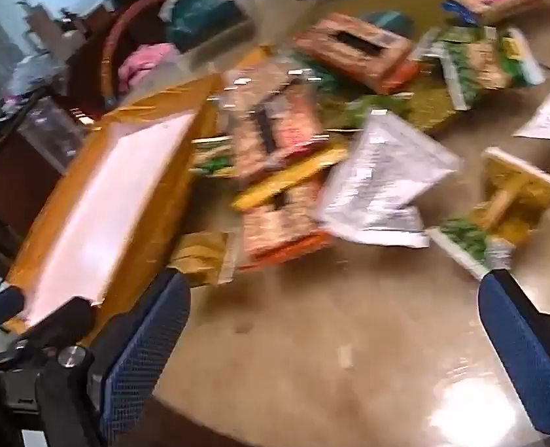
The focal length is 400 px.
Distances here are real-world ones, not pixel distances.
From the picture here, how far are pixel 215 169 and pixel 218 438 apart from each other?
0.205 meters

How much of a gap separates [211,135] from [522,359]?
0.334 metres

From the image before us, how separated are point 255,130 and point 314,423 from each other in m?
0.205

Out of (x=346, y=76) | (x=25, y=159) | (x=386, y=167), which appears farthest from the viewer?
(x=25, y=159)

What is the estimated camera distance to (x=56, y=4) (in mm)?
1268

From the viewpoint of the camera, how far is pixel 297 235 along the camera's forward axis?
23.9 centimetres

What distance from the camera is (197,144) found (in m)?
0.356

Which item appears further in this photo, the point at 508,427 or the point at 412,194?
the point at 412,194

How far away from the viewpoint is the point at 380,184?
0.731 ft

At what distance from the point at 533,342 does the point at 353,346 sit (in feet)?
0.535

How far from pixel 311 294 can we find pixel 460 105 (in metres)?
0.167

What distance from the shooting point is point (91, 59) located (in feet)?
4.332

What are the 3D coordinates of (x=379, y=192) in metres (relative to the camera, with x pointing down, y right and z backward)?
(-0.017, 0.059, -0.222)

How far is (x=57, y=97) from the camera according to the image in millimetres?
1253

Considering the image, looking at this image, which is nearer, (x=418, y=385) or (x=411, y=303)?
(x=418, y=385)

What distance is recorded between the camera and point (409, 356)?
21.0 cm

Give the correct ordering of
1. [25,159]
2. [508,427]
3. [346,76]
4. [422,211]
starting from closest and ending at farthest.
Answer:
[508,427]
[422,211]
[346,76]
[25,159]

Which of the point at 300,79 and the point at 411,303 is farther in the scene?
the point at 300,79

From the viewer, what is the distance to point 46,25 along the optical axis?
3.936 feet

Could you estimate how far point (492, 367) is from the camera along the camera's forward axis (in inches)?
7.09

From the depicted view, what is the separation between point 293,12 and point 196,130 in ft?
1.089

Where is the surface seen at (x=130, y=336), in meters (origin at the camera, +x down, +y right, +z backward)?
(0.028, -0.035, -0.090)

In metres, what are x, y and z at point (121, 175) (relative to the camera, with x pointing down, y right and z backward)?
(-0.052, -0.187, -0.461)
